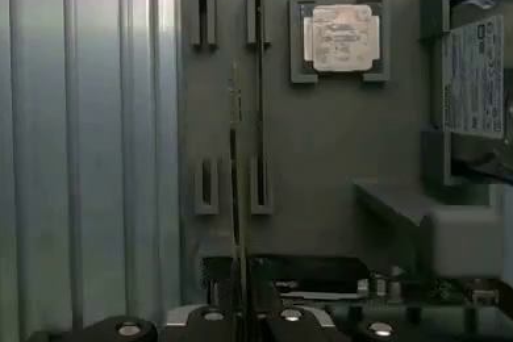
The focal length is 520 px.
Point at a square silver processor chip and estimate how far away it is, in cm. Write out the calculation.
Position in the image: (342, 44)
Edges: (304, 38), (379, 38)
Size in pixels = 379 - 304 = 75 px
Physical size: about 4.8 cm
Depth = focal length * physical size / size in pixels = 520 * 4.8 / 75 = 33.3 cm
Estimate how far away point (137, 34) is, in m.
0.362
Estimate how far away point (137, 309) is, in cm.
36.4
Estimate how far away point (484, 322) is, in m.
0.354
